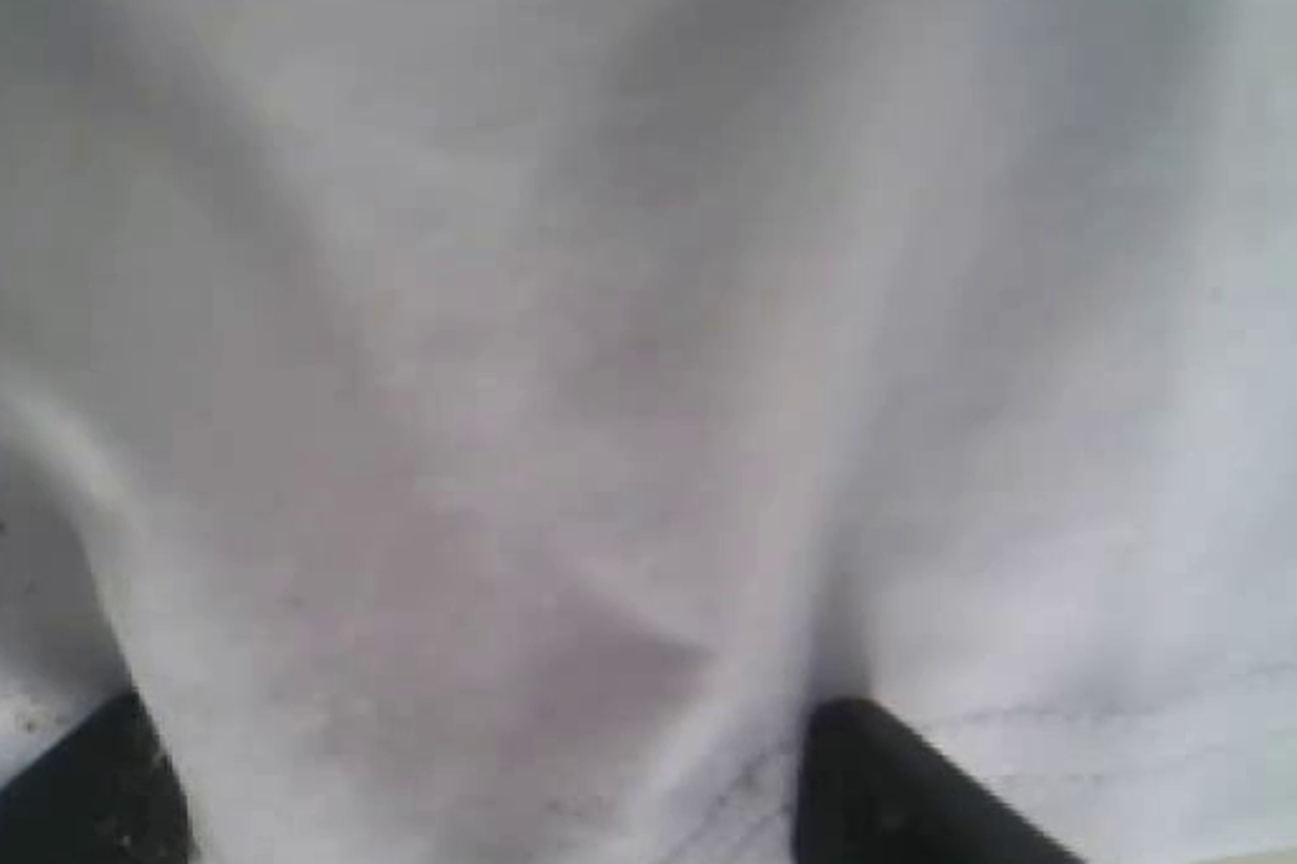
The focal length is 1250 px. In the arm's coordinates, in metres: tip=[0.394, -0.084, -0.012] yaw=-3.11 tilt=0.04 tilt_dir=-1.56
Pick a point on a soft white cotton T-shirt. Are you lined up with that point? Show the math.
Soft white cotton T-shirt: at (487, 340)
Spot straight below the gripper: (486, 725)
Offset right in the picture: about -0.001 m
Offset up in the picture: about 0.041 m
Picture right, in the arm's axes = (cos(yaw), sin(yaw)) = (cos(-3.11), sin(-3.11)) = (-1.000, -0.032)
Picture up, in the arm's axes = (-sin(yaw), cos(yaw)) = (0.032, -1.000)
Move = offset right * picture right + offset up * picture up = -0.001 * (-1.000, -0.032) + 0.041 * (0.032, -1.000) = (0.002, -0.041) m
New position = tip + move = (0.394, -0.084) + (0.002, -0.041) = (0.396, -0.125) m
Distance to move = sqrt(0.002^2 + (-0.041)^2) = 0.041 m
Lined up (within 0.02 m)? 0.041 >= 0.02, so no
